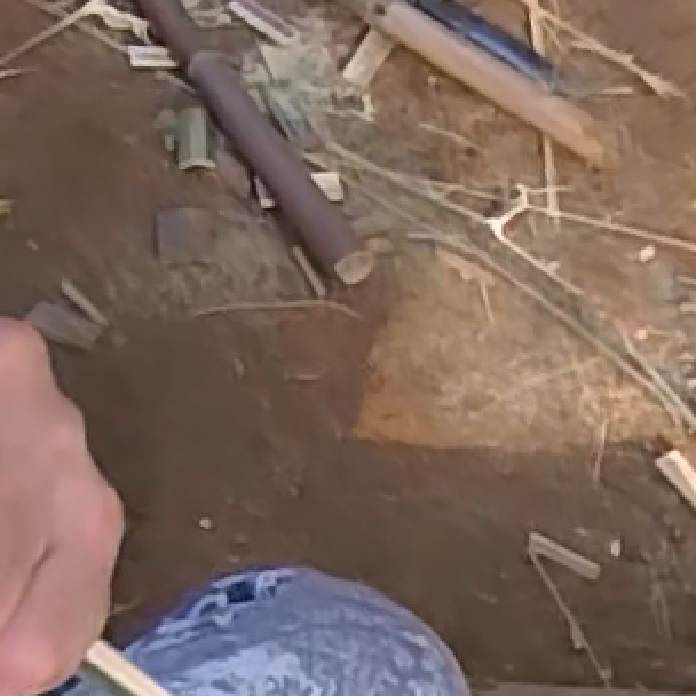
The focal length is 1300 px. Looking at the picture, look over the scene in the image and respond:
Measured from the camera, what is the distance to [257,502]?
41.31 inches

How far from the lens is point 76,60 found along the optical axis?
53.90 inches

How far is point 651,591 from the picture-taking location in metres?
1.037

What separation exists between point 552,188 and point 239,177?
308 millimetres

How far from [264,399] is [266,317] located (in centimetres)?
9.2

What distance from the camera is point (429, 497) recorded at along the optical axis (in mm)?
1070

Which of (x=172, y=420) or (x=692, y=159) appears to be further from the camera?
(x=692, y=159)

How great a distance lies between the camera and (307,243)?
1204mm

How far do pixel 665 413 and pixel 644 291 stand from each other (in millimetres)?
147

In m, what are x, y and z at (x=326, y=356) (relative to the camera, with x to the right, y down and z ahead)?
(-0.019, 0.007, 1.131)

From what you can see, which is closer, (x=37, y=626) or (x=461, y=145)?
(x=37, y=626)

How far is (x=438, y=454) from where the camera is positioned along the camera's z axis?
3.597ft

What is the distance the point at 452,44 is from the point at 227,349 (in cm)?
49.9

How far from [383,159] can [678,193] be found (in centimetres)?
29.5

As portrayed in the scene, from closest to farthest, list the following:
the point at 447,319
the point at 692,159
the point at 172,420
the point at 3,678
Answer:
the point at 3,678 < the point at 172,420 < the point at 447,319 < the point at 692,159

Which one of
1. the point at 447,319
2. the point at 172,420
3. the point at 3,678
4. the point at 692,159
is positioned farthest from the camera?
the point at 692,159

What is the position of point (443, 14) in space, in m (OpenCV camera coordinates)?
(0.107, -0.372, 1.439)

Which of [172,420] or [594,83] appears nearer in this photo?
[172,420]

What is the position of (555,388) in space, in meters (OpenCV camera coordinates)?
(0.180, 0.034, 1.147)

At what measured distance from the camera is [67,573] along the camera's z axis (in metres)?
0.269

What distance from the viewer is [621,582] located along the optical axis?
104.1cm

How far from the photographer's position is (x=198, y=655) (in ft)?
2.039
